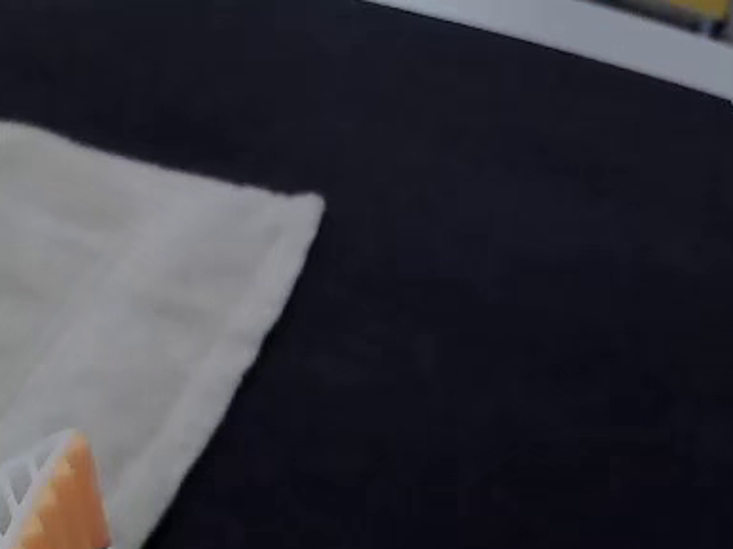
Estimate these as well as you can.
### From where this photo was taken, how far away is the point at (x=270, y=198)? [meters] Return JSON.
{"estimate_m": 0.574}

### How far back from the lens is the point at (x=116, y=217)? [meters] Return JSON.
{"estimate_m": 0.528}

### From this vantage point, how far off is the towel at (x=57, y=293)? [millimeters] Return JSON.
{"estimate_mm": 457}

